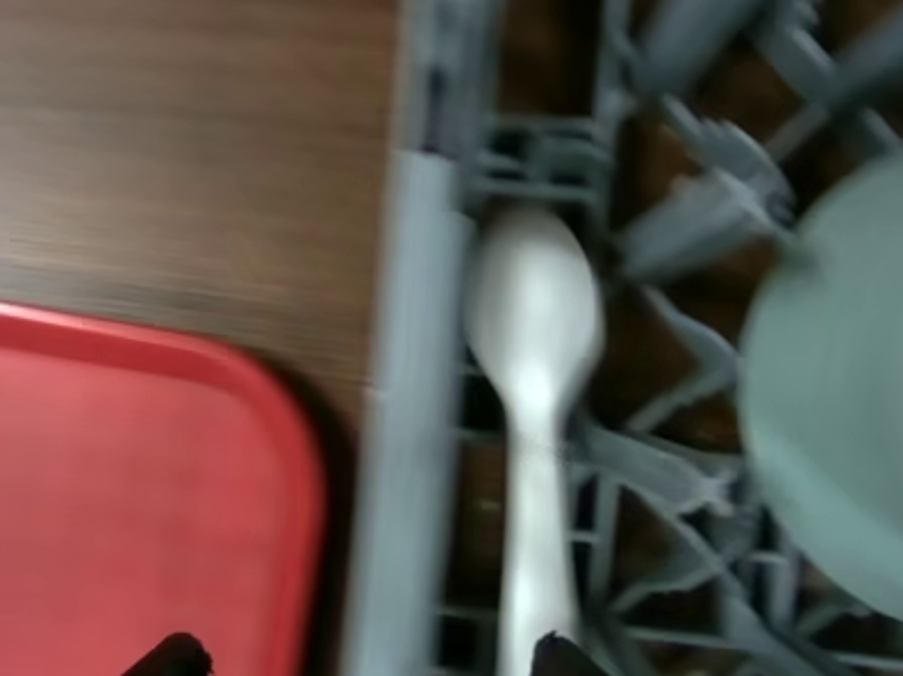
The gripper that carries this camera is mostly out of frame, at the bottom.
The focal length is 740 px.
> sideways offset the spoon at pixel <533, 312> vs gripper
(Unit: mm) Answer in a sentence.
To be in line with the spoon at pixel <533, 312>, the fingertips should slide 44 mm to the right.
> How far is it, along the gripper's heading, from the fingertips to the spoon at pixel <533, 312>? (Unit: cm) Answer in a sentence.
The gripper's remaining advance to be level with the spoon at pixel <533, 312> is 11.8 cm.
